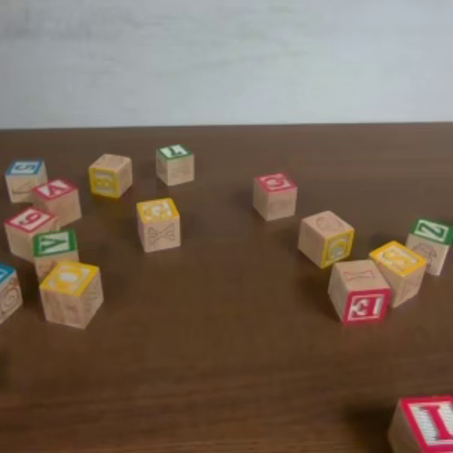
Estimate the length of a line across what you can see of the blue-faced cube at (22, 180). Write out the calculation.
Actual size: about 3.6 cm
Edge pixels: (7, 182), (47, 178)
Size in pixels = sqrt((47 - 7)^2 + (182 - 178)^2) = 40 px
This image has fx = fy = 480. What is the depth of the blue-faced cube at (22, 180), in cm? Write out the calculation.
Distance from the camera = focal length * actual size / size in pixels = 480 * 3.6 / 40 = 43.2 cm
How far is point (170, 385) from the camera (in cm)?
28.9
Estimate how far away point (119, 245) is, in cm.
40.5
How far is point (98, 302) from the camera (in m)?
0.340
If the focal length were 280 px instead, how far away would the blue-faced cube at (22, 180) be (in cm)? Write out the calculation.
Distance from the camera = focal length * actual size / size in pixels = 280 * 3.6 / 40 = 25.2 cm
